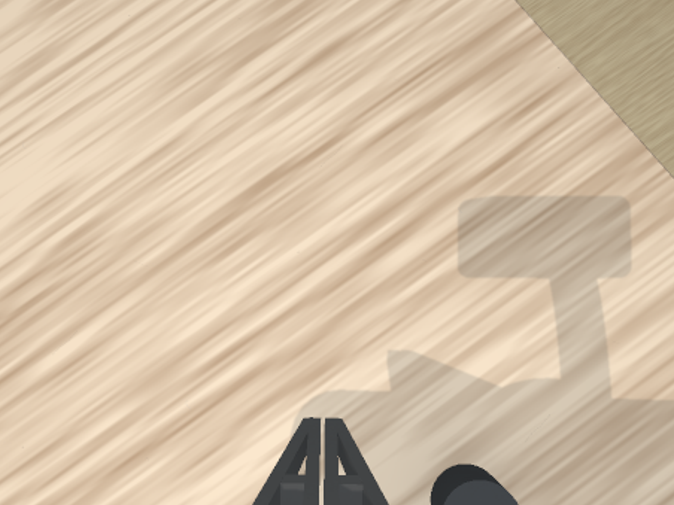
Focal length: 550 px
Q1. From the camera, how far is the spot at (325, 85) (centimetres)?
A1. 28.6 cm.

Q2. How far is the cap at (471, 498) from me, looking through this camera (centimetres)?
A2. 21.9 cm.

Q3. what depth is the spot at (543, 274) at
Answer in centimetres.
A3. 26.5 cm.

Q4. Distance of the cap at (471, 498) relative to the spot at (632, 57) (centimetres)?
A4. 131.4 cm.

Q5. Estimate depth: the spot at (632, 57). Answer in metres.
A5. 1.250 m.

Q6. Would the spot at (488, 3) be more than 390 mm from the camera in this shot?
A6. No.

